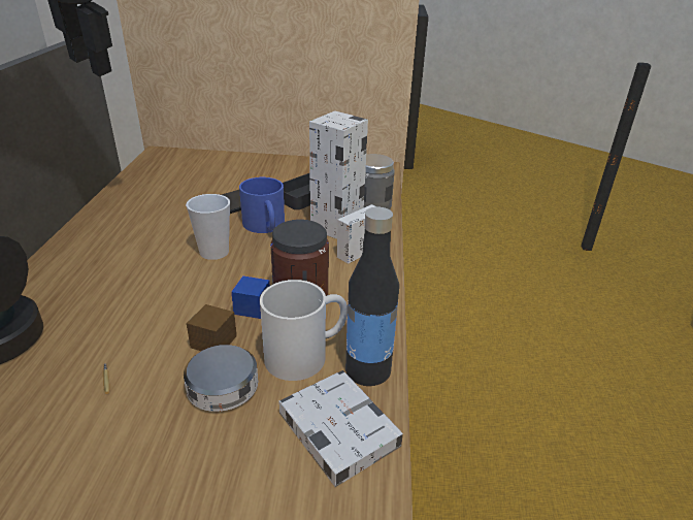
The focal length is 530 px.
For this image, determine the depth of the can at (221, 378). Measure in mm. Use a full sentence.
The depth of the can at (221, 378) is 636 mm.
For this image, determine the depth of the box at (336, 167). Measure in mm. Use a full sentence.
The depth of the box at (336, 167) is 905 mm.
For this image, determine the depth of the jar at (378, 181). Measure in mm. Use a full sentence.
The depth of the jar at (378, 181) is 1021 mm.
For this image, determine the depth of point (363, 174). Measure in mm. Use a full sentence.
The depth of point (363, 174) is 965 mm.
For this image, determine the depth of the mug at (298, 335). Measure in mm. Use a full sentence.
The depth of the mug at (298, 335) is 643 mm.
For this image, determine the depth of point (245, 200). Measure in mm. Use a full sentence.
The depth of point (245, 200) is 963 mm.
